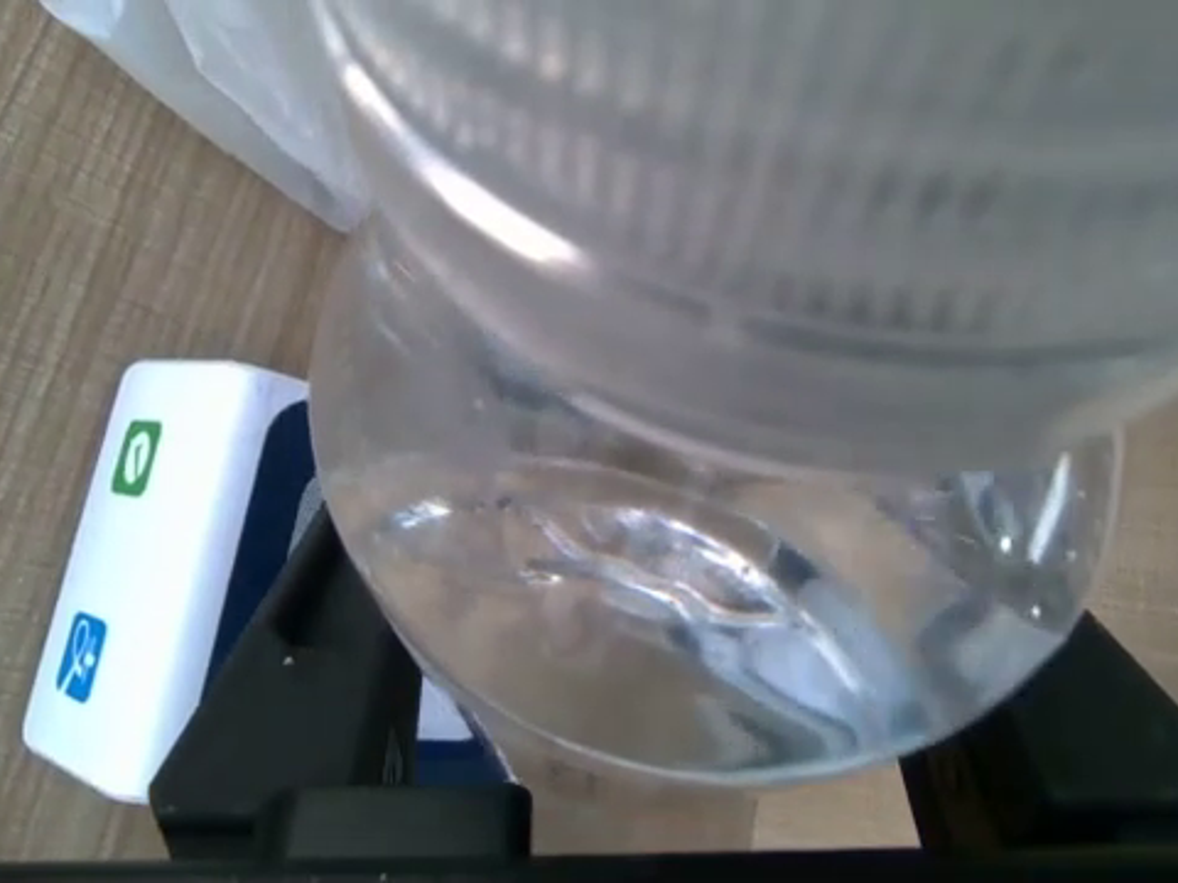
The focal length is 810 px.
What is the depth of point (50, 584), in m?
0.197
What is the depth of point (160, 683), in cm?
16.7
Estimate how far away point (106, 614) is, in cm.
18.0
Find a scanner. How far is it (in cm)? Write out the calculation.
Location: (146, 611)
Endpoints: (118, 800), (241, 363)
Apparent size = sqrt((241 - 118)**2 + (800 - 363)**2) = 454 px
Actual size ~ 9.4 cm
Distance = focal length * actual size / apparent size = 810 * 9.4 / 454 = 16.8 cm
